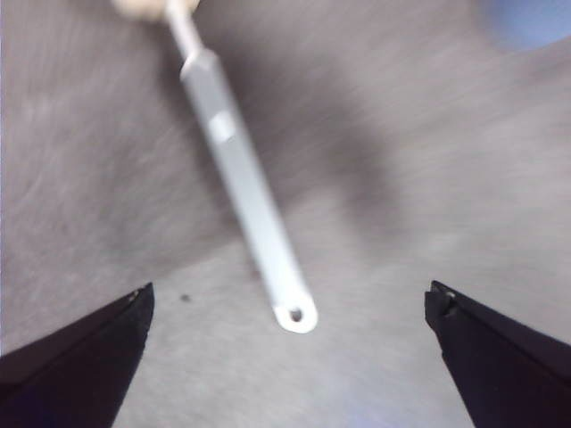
How far do I shift left or right to line up with the brush handle at 280,275? Give it in m.
=> 0.007 m to the left.
How far forward, along the gripper's axis, is the brush handle at 280,275 from the tips of the jaws?
A. 0.099 m
B. 0.190 m
=> A. 0.099 m
